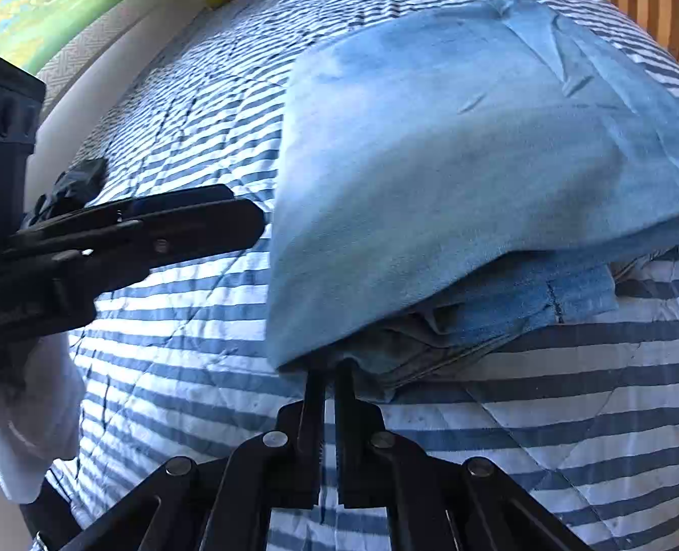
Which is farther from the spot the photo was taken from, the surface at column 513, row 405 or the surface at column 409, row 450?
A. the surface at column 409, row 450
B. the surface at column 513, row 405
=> B
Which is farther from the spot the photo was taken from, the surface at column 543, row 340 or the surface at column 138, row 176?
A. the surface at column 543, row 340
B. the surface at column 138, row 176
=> B
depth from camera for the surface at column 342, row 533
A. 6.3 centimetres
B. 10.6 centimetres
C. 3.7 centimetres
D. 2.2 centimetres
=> B
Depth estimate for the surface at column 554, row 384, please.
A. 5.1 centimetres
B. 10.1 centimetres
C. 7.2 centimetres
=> B
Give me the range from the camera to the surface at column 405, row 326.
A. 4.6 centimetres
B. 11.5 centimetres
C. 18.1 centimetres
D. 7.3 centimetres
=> B
